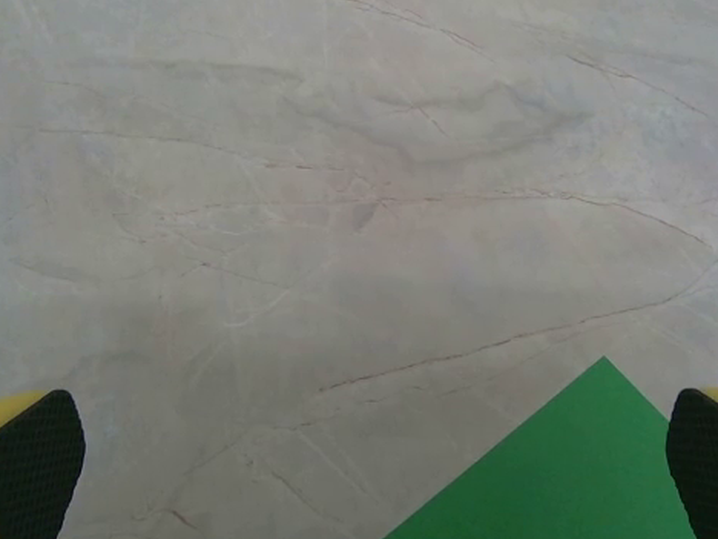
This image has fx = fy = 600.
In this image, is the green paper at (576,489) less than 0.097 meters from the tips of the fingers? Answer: yep
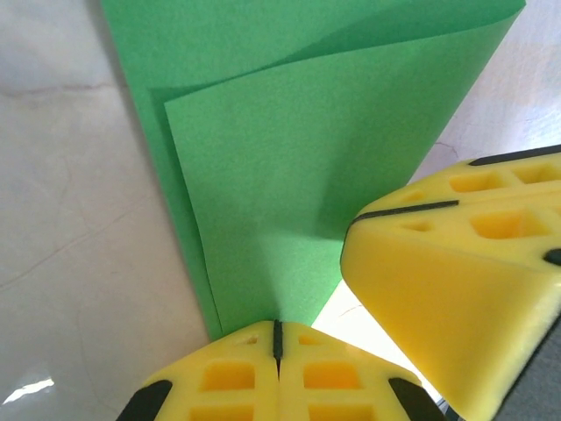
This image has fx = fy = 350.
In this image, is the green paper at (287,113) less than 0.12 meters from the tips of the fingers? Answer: yep
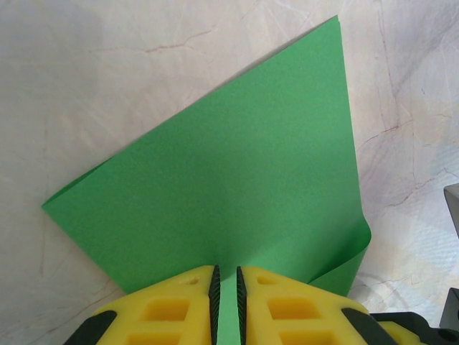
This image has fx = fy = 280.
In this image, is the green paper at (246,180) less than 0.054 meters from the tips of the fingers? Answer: yep
